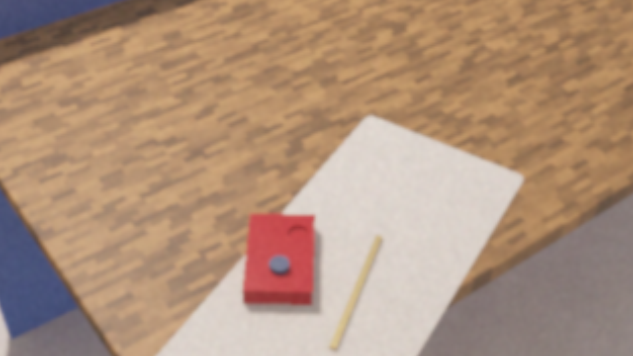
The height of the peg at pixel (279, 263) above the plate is 8 mm.
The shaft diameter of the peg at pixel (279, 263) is 24 mm.
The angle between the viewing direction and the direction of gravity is 46 deg.
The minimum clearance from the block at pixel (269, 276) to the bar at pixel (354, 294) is 39 mm.
